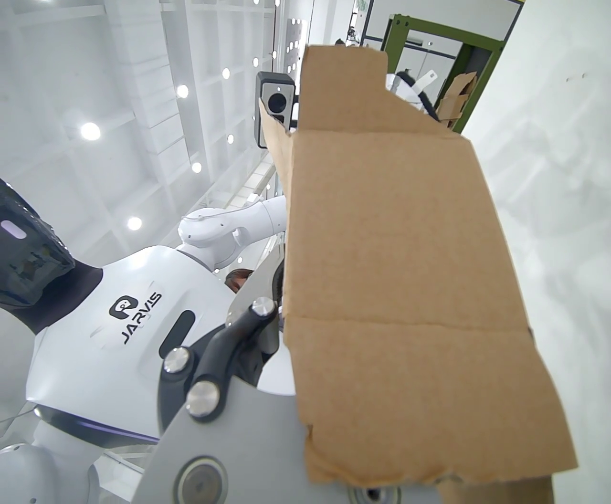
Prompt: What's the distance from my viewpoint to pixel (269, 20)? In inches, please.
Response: 227.4

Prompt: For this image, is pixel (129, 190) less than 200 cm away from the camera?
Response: no

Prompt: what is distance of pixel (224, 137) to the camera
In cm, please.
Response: 570.9

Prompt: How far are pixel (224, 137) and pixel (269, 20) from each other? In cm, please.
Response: 352.4

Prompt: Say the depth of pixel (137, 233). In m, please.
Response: 4.328

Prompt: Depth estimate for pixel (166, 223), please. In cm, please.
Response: 482.1

